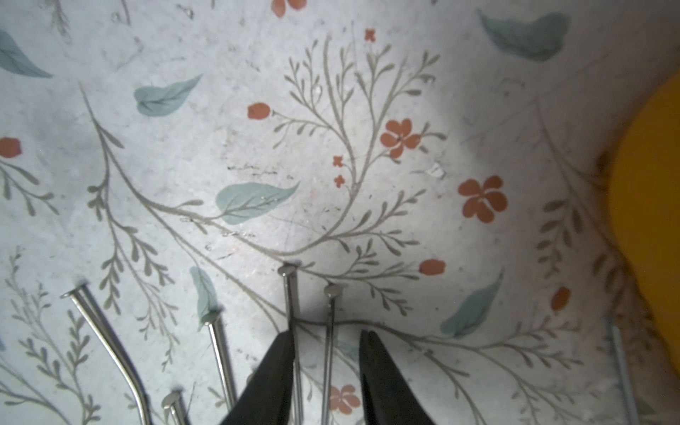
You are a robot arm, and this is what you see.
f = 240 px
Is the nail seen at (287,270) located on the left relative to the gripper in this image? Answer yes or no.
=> yes
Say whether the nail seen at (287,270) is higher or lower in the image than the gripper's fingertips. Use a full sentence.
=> In the image, the nail seen at (287,270) appears higher than the gripper's fingertips.
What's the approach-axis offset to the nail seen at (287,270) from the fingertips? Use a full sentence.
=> The remaining forward travel before the fingers are even with the nail seen at (287,270) is 10 mm.
